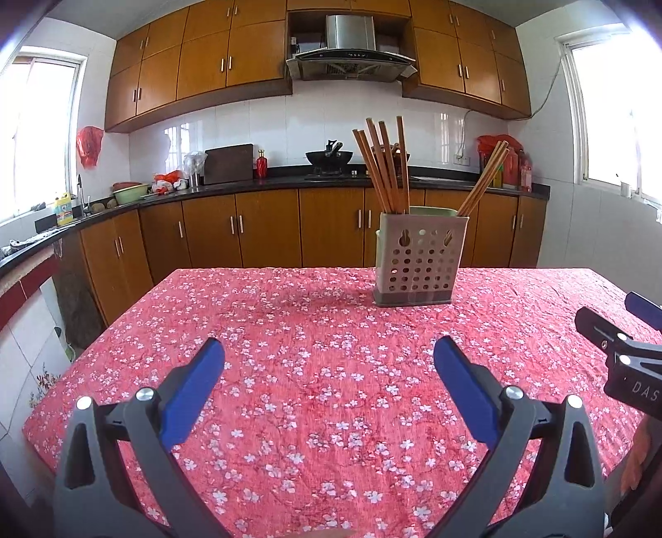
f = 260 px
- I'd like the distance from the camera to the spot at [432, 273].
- 1.2 feet
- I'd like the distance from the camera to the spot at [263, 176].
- 6.0 feet
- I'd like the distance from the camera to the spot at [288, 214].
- 4.8 feet
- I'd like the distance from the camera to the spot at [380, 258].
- 1.2 feet
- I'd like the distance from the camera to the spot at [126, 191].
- 5.0 feet
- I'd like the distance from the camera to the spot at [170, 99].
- 4.2 feet
